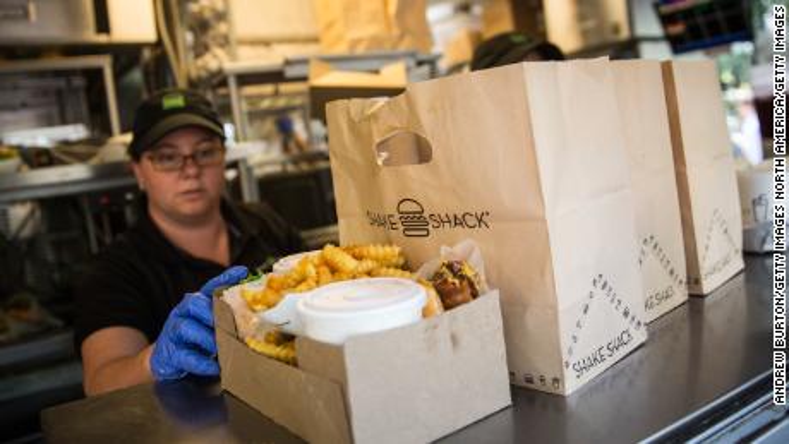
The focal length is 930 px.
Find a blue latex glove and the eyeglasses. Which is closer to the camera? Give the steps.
Blue latex glove: pixel (191, 333), depth: about 106.3 cm
Eyeglasses: pixel (182, 158), depth: about 174.4 cm
Comparison: 106.3 < 174.4
Answer: blue latex glove
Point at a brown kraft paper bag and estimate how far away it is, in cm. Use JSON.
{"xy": [506, 204], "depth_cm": 87.2}
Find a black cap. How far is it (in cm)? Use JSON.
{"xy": [170, 117], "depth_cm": 172.9}
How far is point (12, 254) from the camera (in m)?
2.16
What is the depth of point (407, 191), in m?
0.95
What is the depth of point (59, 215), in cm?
225.4
